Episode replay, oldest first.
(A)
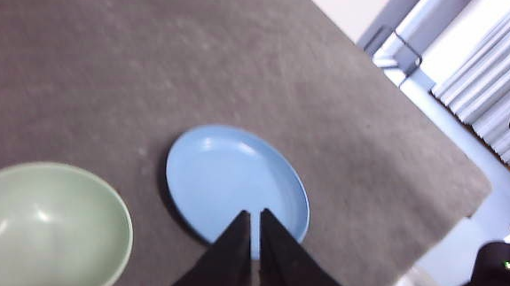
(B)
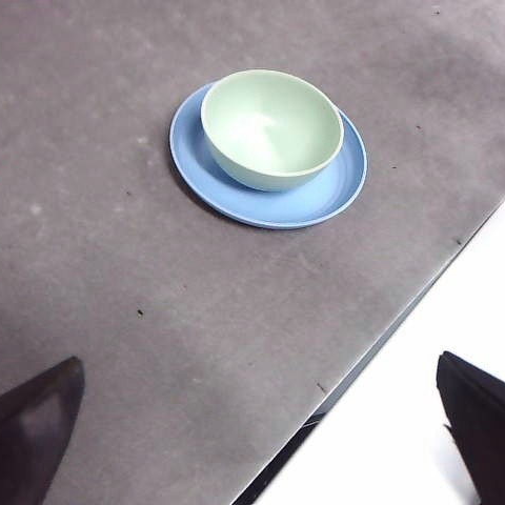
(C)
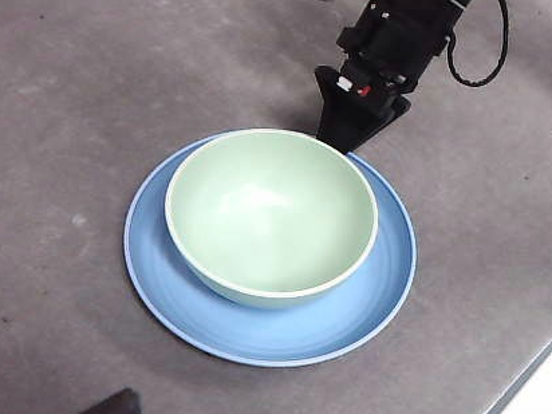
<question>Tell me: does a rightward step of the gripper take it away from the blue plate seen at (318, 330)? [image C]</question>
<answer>Yes.</answer>
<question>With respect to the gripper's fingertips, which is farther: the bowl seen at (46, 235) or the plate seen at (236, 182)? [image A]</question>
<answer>The plate.</answer>
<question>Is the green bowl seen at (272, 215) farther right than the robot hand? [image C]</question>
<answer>No.</answer>
